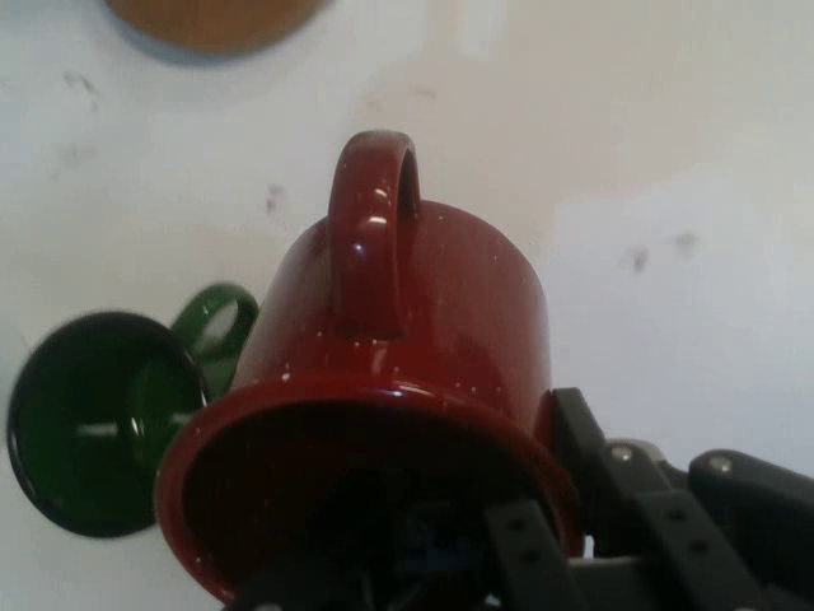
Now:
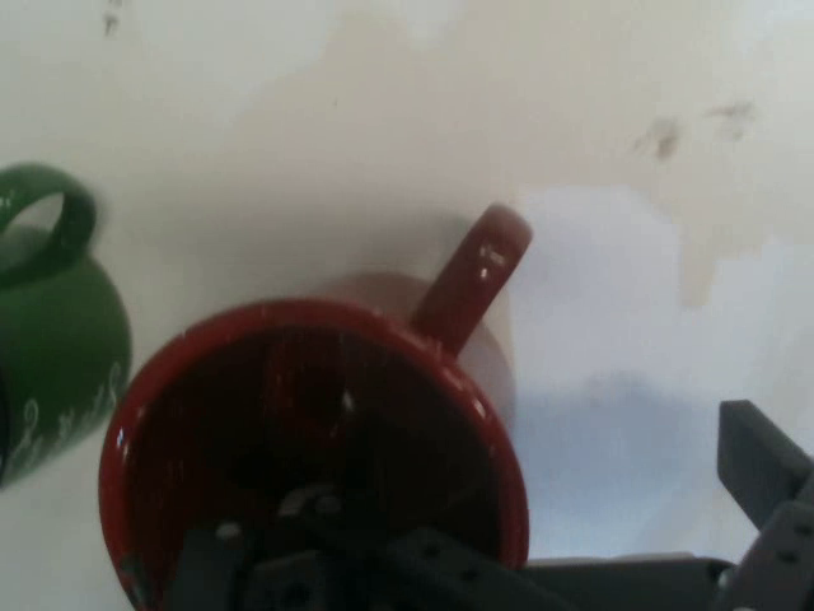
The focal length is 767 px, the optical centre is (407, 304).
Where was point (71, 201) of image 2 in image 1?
[244, 307]
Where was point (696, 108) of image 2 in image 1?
[660, 234]
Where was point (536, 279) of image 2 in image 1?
[560, 354]
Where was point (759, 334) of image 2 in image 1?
[724, 387]
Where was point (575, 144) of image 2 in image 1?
[580, 260]
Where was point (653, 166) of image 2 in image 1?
[634, 273]
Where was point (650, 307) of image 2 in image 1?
[643, 371]
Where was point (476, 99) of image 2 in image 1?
[511, 235]
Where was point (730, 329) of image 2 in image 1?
[702, 384]
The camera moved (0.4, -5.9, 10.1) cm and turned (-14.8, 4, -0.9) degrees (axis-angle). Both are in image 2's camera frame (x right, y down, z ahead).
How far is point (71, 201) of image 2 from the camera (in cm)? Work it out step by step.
Match in image 1: (244, 307)
Lens distortion: small
Corrected for the turn = (244, 307) rotated by (14.8, -4, 0.9) degrees = (182, 99)
Disparity in x = 182 - 71 = 111 px
Pixels from centre = 182 - 407 = -225 px
Depth = (focal length · move right - pixels from centre · move ahead) / disparity = (767 · 0.4 - (-225) · 10.1) / 111 = (306.8 - (-2272.5)) / 111 = 2579.3 / 111 = 23.2 cm
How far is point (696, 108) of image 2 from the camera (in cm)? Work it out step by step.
Match in image 1: (660, 234)
Lens distortion: small
Corrected for the turn = (660, 234) rotated by (14.8, -4, 0.9) degrees = (617, 32)
Disparity in x = 617 - 696 = -79 px
Pixels from centre = 617 - 407 = 210 px
Depth = (focal length · move right - pixels from centre · move ahead) / disparity = (767 · 0.4 - 210 · 10.1) / (-79) = (306.8 - 2121) / (-79) = -1814.2 / (-79) = 23.0 cm
